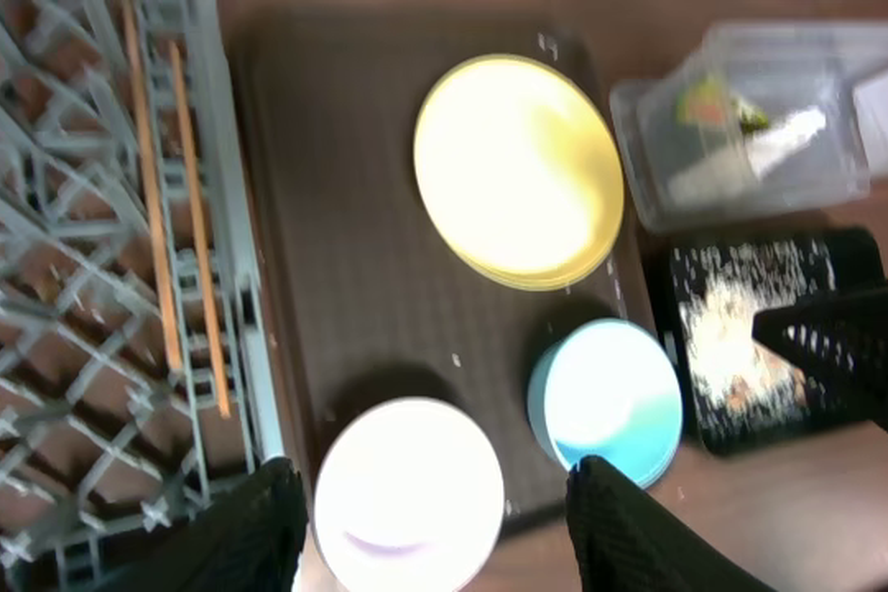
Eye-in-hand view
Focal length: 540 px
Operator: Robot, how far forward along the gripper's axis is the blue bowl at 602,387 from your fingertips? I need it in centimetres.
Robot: 28.6 centimetres
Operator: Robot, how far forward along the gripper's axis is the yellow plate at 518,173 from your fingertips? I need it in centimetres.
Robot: 36.7 centimetres
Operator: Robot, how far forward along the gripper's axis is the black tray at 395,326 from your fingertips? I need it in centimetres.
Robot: 26.4 centimetres
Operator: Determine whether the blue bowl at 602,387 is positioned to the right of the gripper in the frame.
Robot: yes
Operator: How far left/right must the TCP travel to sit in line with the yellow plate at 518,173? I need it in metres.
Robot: 0.072 metres to the right
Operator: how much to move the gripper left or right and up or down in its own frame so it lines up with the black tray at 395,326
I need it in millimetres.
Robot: 25 millimetres to the left, 115 millimetres down
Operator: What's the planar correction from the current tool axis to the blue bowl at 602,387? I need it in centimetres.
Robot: 14.0 centimetres to the right, 18.4 centimetres down
